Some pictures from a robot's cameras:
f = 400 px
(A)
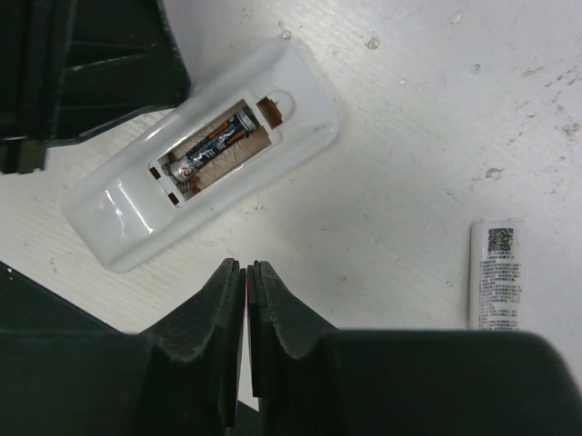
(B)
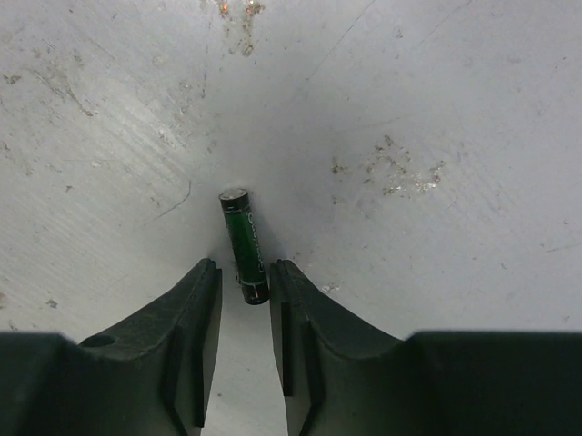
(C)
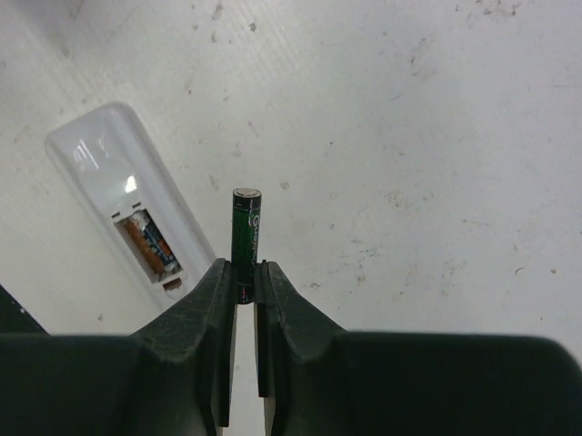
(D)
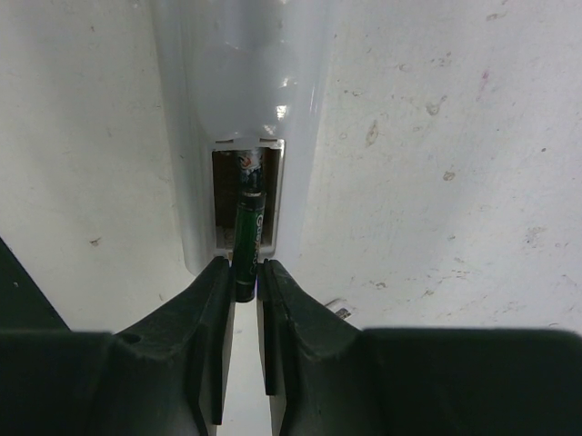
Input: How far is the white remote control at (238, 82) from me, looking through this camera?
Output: around 10.6 cm
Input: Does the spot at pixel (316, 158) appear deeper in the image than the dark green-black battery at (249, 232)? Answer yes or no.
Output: yes
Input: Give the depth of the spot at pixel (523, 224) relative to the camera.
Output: around 20.7 cm
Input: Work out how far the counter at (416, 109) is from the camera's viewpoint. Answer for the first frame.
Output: around 17.5 cm
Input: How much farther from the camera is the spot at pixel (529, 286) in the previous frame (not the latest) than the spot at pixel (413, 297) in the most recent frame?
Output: 7.8 cm
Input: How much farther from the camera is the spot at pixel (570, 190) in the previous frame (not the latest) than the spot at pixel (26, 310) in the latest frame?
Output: 10.2 cm
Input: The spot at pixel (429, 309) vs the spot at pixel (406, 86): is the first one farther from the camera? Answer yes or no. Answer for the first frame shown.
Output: yes
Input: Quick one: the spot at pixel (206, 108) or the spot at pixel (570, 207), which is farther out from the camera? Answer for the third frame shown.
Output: the spot at pixel (570, 207)
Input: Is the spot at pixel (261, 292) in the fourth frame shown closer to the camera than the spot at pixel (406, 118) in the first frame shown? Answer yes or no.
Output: yes
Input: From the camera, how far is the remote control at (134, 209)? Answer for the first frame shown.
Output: around 19.2 cm
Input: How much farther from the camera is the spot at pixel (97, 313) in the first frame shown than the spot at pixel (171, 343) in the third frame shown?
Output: 14.4 cm
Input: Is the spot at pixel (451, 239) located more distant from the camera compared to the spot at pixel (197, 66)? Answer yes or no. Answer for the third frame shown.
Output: yes
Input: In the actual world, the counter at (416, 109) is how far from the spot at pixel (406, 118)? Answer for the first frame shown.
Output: around 0.5 cm
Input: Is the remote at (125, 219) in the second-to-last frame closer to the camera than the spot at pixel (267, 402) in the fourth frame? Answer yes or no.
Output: yes
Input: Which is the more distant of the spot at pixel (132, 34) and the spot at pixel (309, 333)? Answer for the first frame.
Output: the spot at pixel (132, 34)
